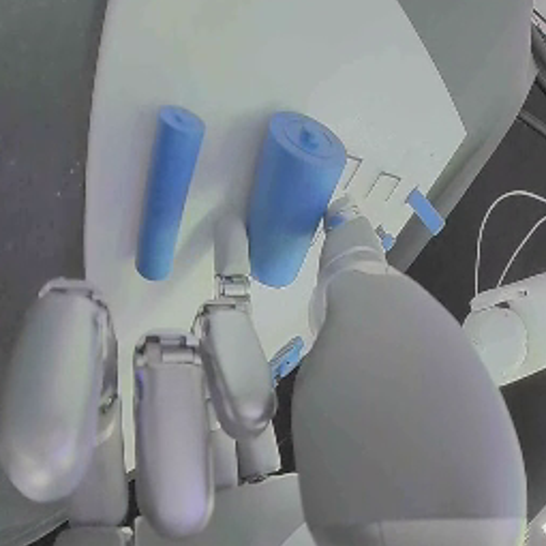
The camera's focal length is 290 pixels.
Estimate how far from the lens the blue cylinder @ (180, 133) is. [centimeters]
Around 7.0 cm.
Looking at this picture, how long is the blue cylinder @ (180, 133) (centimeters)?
It's 4.8 cm long.
